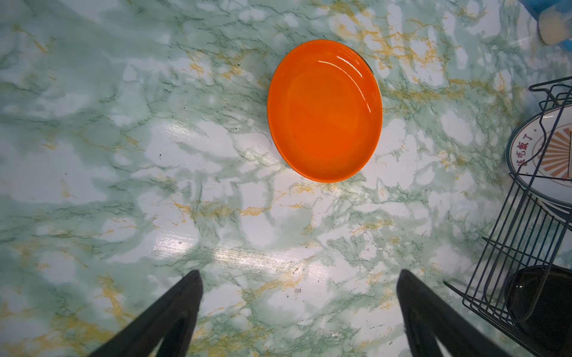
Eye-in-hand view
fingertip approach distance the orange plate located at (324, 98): 201 mm
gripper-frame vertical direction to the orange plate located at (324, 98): up
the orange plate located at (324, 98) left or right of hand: right
